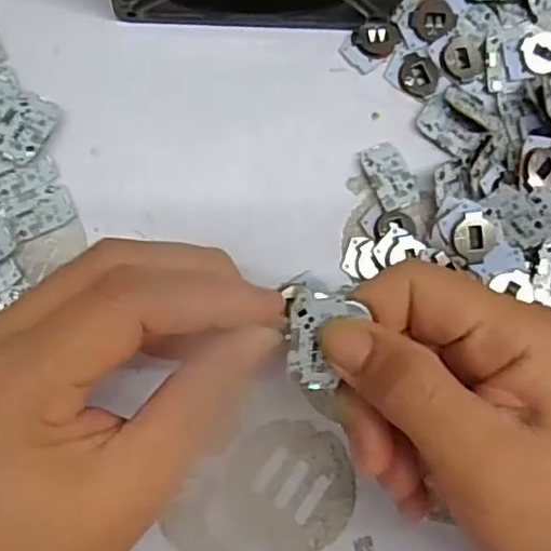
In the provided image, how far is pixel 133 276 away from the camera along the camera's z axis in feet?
0.55

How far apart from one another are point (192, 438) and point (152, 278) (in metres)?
0.05

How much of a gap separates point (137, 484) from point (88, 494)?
0.01 meters

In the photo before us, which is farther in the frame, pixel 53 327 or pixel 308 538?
pixel 308 538

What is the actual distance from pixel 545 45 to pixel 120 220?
0.20m

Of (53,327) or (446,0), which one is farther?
(446,0)

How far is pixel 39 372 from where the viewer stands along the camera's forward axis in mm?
154

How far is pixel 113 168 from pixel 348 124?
106 mm

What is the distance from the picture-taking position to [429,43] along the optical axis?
297 millimetres

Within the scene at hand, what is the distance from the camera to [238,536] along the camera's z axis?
10.50 inches

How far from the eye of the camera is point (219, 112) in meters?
0.28

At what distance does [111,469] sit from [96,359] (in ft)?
0.11

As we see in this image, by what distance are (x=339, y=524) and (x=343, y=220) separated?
0.13 m

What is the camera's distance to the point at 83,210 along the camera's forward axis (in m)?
0.26

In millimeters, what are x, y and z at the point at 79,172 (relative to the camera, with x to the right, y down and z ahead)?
(-83, -43, 264)

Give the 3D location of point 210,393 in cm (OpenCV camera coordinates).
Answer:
(-2.0, 3.4, 18.9)

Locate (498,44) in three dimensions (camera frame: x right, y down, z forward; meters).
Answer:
(0.099, -0.105, 0.300)

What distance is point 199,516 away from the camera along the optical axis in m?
0.27

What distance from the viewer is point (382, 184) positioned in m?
0.29

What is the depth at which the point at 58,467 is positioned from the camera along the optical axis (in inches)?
6.45

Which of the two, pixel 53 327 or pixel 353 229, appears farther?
pixel 353 229
